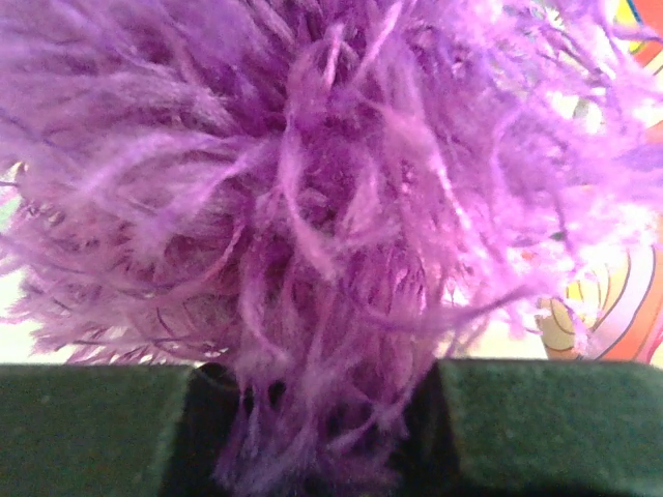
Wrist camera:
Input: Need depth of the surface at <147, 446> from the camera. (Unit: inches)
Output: 1.4
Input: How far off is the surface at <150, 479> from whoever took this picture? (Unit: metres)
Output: 0.035
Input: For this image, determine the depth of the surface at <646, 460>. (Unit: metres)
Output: 0.030
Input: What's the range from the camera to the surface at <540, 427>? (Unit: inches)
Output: 1.3
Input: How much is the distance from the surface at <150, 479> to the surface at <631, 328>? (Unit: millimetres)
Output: 781
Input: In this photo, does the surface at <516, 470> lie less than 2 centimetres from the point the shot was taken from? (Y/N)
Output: N
